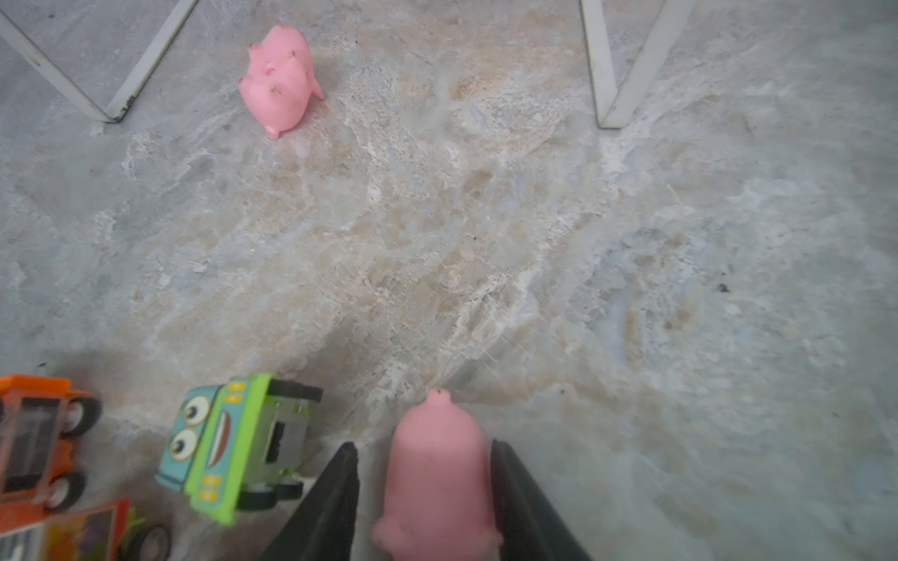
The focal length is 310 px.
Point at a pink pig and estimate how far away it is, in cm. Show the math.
Pixel: (278, 84)
Edges: (247, 105), (311, 56)
Size in pixels = sqrt((311 - 247)**2 + (105 - 56)**2) = 81 px
True size ~ 4.0 cm
Distance from the camera = focal length * true size / size in pixels = 310 * 4.0 / 81 = 15.3 cm
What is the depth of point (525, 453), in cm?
10.8
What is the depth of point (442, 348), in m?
0.123
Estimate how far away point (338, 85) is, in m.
0.187
